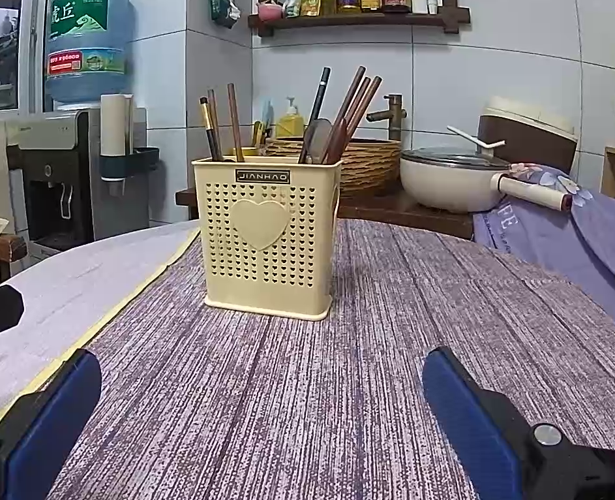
[request] Based on this photo, what's the distance between the dark spoon near 317,135 and the white pot near 450,178?
[reply] The real-world distance between the dark spoon near 317,135 and the white pot near 450,178 is approximately 20.9 inches.
[request] Could you estimate how far the cream perforated utensil holder near 269,239 is from the camera?
[reply] Seen from the camera, the cream perforated utensil holder near 269,239 lies at a depth of 15.1 inches.
[request] Camera-to-dark spoon near 317,135 range?
[reply] The distance between the camera and the dark spoon near 317,135 comes out to 16.0 inches.
[request] How far away does the white pot near 450,178 sit from the point where this was shot?
[reply] In camera coordinates, the white pot near 450,178 has a depth of 33.0 inches.
[request] Estimate the distance between the camera and the round table near 293,433.
[reply] From the viewpoint of this photo, the round table near 293,433 is 9.7 inches away.
[request] How far does the camera sit from the surface at 504,153?
[reply] Looking through the camera, the surface at 504,153 is about 37.1 inches away.
[request] Is the surface at 589,121 further back in the scene than the surface at 509,308?
[reply] yes
[request] Do you think the surface at 556,305 or the surface at 361,262 is closer to the camera?
[reply] Checking the surface at 556,305 against the surface at 361,262, the one with less depth is the surface at 556,305.
